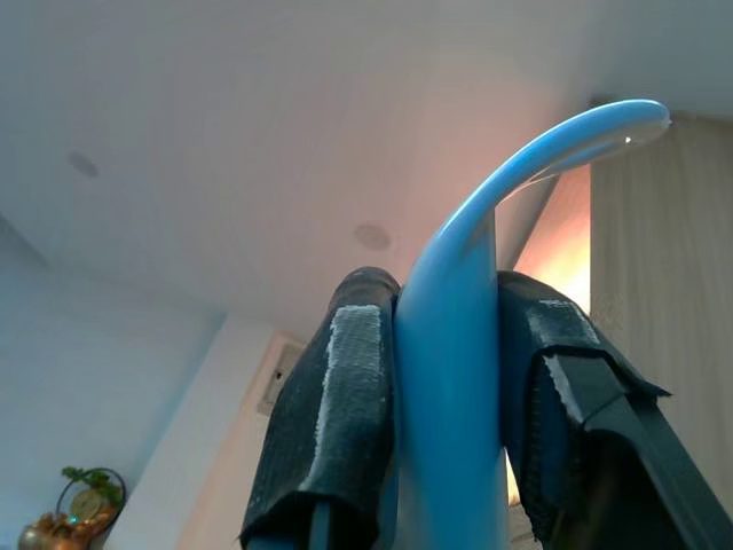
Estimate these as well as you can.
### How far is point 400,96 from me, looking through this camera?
38.0 inches.

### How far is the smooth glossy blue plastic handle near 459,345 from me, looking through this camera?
3.0 inches.

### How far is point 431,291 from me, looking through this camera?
3.0 inches.

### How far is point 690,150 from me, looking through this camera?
32.7 inches.

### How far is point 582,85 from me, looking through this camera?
33.7 inches.

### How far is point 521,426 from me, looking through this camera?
2.7 inches.

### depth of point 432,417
3.0 inches.

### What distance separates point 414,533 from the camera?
3.0 inches.

